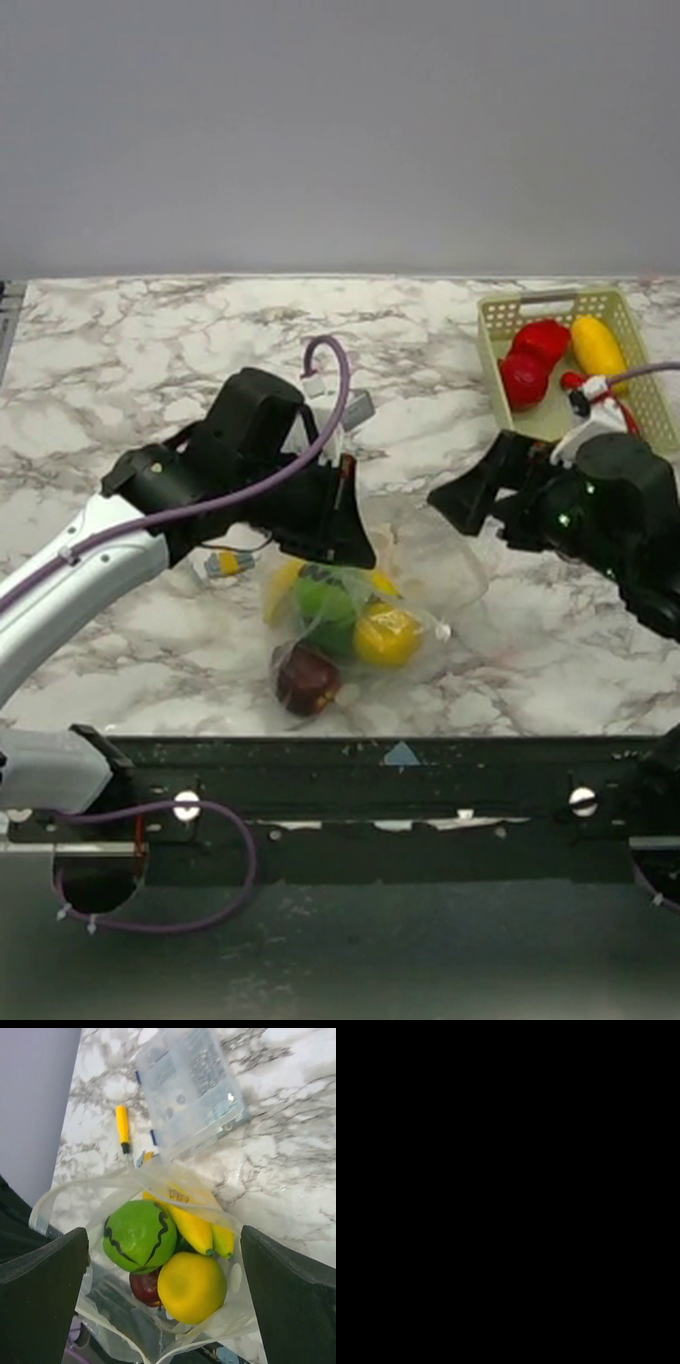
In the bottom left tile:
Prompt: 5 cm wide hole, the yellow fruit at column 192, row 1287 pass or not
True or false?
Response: false

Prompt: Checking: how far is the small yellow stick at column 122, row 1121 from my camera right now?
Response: I'd say 51.1 cm.

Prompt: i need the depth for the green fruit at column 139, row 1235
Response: Roughly 27.1 cm from the viewpoint.

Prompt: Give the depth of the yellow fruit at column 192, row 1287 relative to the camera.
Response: Depth: 26.7 cm.

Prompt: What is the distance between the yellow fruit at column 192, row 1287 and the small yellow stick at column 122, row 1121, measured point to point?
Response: Roughly 35.4 cm in a straight line.

